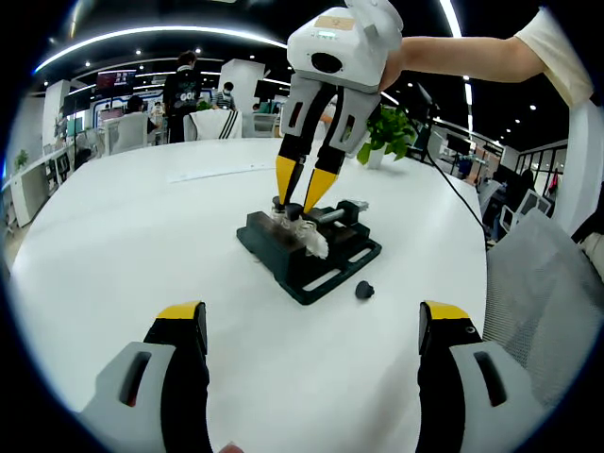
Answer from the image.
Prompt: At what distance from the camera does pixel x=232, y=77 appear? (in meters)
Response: 4.030 meters

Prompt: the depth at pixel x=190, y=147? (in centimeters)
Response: 71.3 centimeters

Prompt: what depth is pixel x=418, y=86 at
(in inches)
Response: 59.2 inches

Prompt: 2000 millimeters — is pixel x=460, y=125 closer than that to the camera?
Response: nope

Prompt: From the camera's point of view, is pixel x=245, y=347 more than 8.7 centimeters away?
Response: yep

